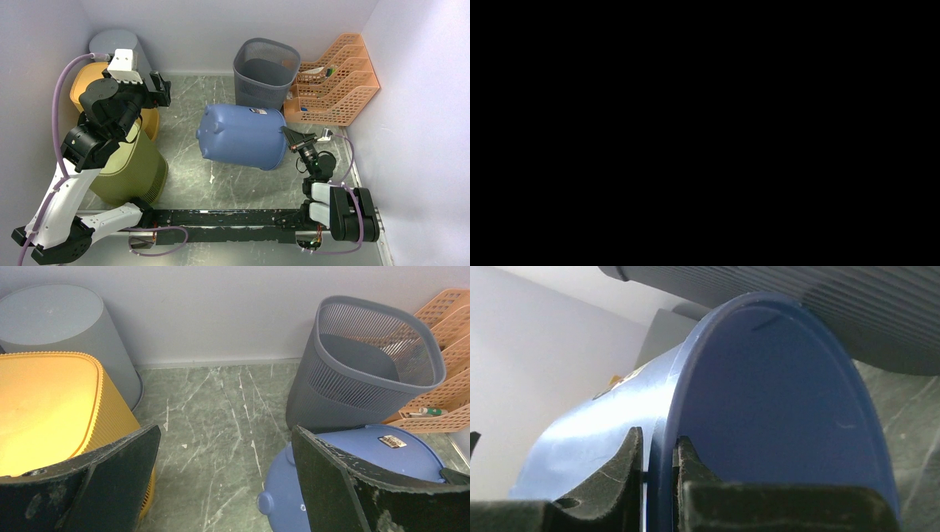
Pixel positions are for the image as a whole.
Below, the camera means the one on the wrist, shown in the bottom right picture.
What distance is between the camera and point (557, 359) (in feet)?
3.087

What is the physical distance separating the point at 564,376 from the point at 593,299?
0.240 m

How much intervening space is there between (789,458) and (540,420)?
2.673 ft

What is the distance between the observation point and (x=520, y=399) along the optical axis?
0.888m

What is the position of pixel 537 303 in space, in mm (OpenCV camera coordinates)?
(-489, -278, 966)

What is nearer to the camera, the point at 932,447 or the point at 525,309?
the point at 932,447

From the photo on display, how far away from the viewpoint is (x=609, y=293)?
92.8 centimetres

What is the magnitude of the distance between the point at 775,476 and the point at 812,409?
0.179 ft

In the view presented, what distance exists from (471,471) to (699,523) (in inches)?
39.16

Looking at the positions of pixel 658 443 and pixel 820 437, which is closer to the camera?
pixel 658 443

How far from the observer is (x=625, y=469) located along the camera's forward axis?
0.315ft

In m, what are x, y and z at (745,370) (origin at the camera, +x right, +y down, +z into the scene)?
(0.026, -0.019, 0.227)

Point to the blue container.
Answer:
(782,406)

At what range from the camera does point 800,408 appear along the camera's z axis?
0.810 feet

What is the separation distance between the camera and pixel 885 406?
0.343m

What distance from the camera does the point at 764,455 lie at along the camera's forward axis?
0.780ft

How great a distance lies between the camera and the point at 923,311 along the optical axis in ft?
0.726
